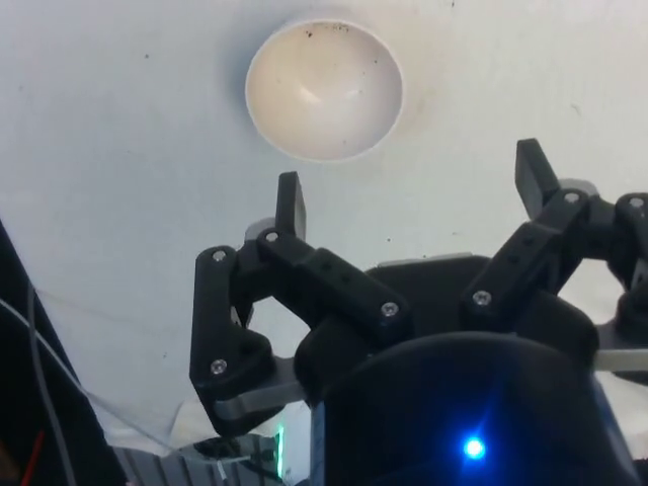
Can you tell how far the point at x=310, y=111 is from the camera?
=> about 51.0 centimetres
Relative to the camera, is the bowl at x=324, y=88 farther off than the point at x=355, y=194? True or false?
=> false
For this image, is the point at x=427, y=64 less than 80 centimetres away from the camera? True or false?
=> true
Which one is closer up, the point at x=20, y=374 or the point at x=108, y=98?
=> the point at x=108, y=98
